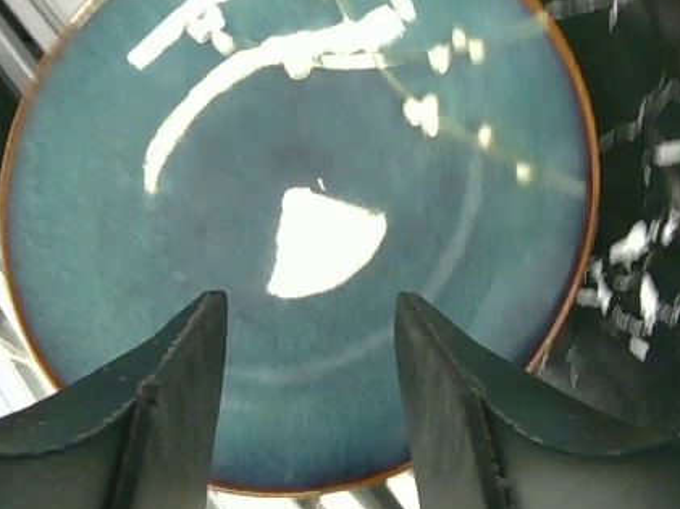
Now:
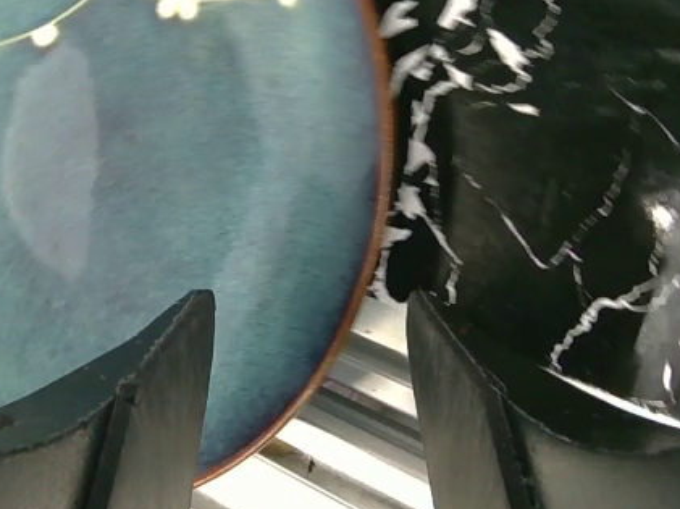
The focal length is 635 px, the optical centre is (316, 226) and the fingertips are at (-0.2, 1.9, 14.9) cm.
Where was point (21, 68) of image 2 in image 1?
[256, 74]
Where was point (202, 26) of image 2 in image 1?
[436, 144]
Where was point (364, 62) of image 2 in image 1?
[566, 258]
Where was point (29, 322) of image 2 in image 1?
[145, 276]
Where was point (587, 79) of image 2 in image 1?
out of view
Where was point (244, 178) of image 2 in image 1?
[406, 275]
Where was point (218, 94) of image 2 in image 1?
[418, 201]
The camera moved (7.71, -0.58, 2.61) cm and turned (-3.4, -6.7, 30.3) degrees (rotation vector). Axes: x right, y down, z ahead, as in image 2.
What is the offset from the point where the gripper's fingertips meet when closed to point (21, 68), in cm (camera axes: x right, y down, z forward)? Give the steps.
In image 1: (256, 74)
Lens distortion: small
Without the rotation = (256, 74) rotated by (3.4, 6.7, -30.3) degrees = (248, 70)
Disparity in x = 248 - 21 = 227 px
Pixels from centre = 248 - 316 = -68 px
Depth = (focal length * move right - pixels from centre * move ahead) / disparity = (635 * 7.71 - (-68) * 2.61) / 227 = (4895.85 - (-177.48)) / 227 = 5073.33 / 227 = 22.3 cm
Right of the camera = (x - centre x) * depth / focal length = (21 - 316) * 22.3 / 635 = -10.4 cm
Down from the camera = (y - centre y) * depth / focal length = (68 - 226) * 22.3 / 635 = -5.5 cm
From the fingertips = (right, down, depth) - fingertips = (-10.4, -5.5, 22.3) - (-0.2, 1.9, 14.9) = (-10.2, -7.4, 7.4) cm
Is that point where the fingertips would close? no
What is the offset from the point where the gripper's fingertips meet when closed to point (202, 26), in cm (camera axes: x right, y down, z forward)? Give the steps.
In image 1: (436, 144)
Lens distortion: small
Without the rotation = (436, 144) rotated by (3.4, 6.7, -30.3) degrees = (443, 33)
Disparity in x = 443 - 202 = 241 px
Pixels from centre = 443 - 316 = 127 px
Depth = (focal length * move right - pixels from centre * move ahead) / disparity = (635 * 7.71 - 127 * 2.61) / 241 = (4895.85 - 331.47) / 241 = 4564.38 / 241 = 18.9 cm
Right of the camera = (x - centre x) * depth / focal length = (202 - 316) * 18.9 / 635 = -3.4 cm
Down from the camera = (y - centre y) * depth / focal length = (26 - 226) * 18.9 / 635 = -6.0 cm
From the fingertips = (right, down, depth) - fingertips = (-3.4, -6.0, 18.9) - (-0.2, 1.9, 14.9) = (-3.2, -7.9, 4.0) cm
Is that point where the fingertips would close? no
